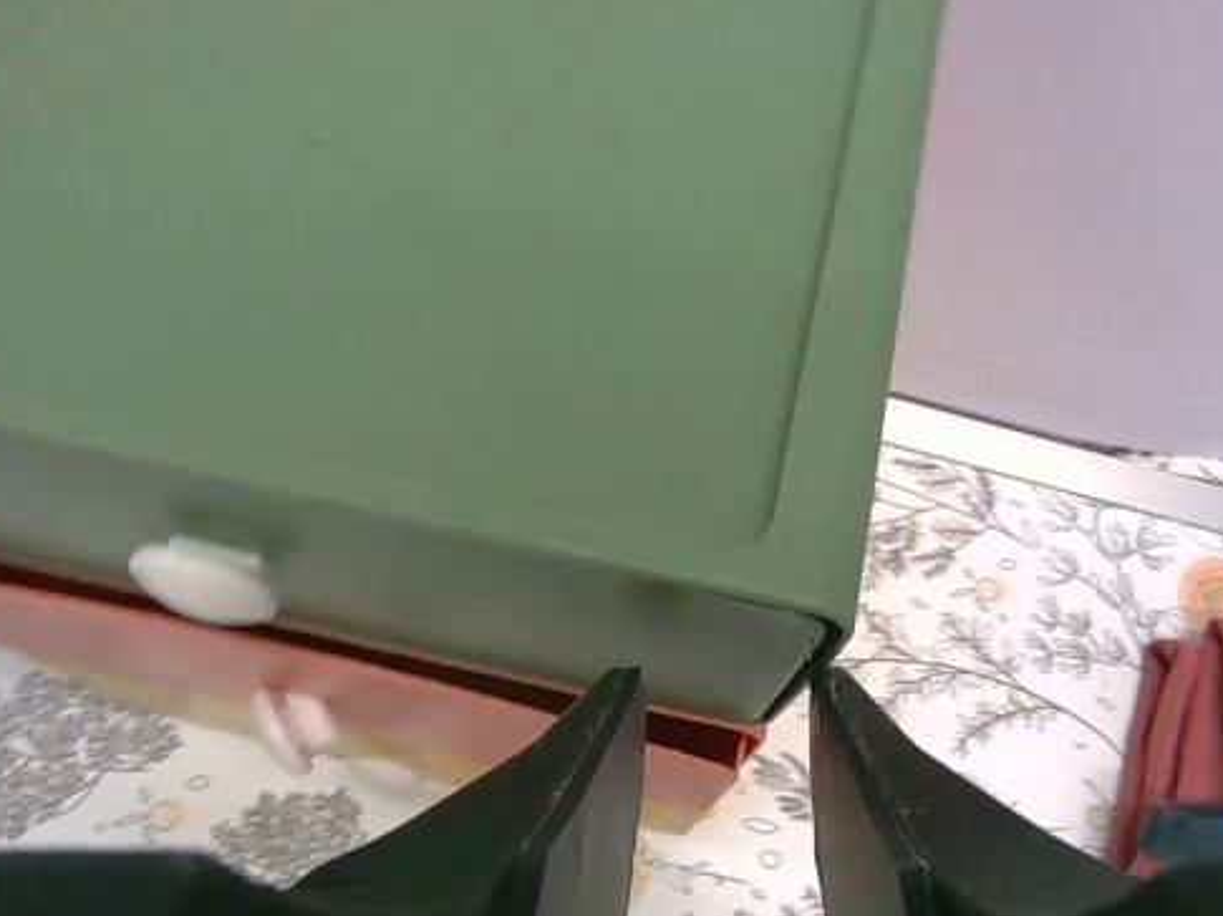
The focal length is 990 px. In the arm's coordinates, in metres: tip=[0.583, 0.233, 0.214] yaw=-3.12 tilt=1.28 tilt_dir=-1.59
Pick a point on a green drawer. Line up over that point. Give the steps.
Green drawer: at (457, 281)
Where the gripper would land: (725, 691)
Gap right in the picture ≈ -0.041 m
Gap up in the picture ≈ 0.050 m
Picture right, in the arm's axes = (cos(yaw), sin(yaw)) = (cos(-3.12), sin(-3.12)) = (-1.000, -0.022)
Picture up, in the arm's axes = (-sin(yaw), cos(yaw)) = (0.022, -1.000)
Move = gap right × picture right + gap up × picture up = -0.041 × (-1.000, -0.022) + 0.050 × (0.022, -1.000) = (0.042, -0.049) m
Goal = tip + move = (0.583, 0.233) + (0.042, -0.049) = (0.625, 0.184) m
Distance to move = √(0.042² + (-0.049)²) = 0.065 m
Lined up before the move (within 0.02 m)? 0.065 ≥ 0.02, so no
